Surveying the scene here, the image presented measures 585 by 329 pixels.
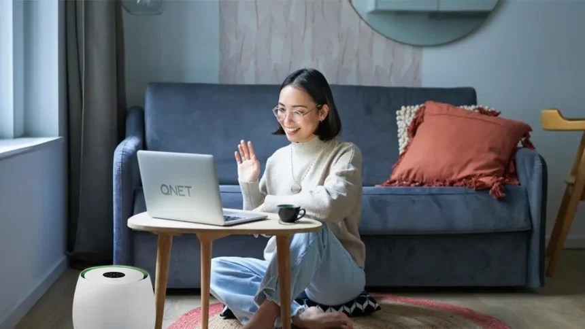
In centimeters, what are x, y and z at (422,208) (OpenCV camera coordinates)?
(50, 17, 294)

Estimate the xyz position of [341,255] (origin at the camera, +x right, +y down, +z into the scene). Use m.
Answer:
(0.15, 0.28, 2.31)

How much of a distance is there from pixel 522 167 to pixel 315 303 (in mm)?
1125

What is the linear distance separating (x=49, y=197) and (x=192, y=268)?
0.68 m

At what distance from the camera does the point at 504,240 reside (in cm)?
300

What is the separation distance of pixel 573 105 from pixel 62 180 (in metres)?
2.63

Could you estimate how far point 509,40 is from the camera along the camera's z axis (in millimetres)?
3963

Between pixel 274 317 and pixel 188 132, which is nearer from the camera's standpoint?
pixel 274 317

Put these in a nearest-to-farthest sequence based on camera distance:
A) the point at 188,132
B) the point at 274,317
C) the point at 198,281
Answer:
1. the point at 274,317
2. the point at 198,281
3. the point at 188,132

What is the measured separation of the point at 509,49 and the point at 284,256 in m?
2.40

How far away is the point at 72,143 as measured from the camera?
3420 mm

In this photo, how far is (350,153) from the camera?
2.33m

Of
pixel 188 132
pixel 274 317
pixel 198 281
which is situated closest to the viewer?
pixel 274 317

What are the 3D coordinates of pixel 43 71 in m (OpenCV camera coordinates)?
(-1.05, -0.39, 3.21)

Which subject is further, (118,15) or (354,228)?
(118,15)

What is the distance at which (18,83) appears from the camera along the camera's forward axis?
3.14 metres

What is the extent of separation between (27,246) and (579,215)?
2866mm

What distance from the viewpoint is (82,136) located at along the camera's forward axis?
3.32 metres

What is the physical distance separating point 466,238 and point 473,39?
1.37 metres

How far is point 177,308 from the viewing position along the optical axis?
2.74 m

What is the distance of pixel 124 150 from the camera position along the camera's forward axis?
2.88 meters

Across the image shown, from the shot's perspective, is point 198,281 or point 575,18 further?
point 575,18

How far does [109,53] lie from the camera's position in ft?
11.0
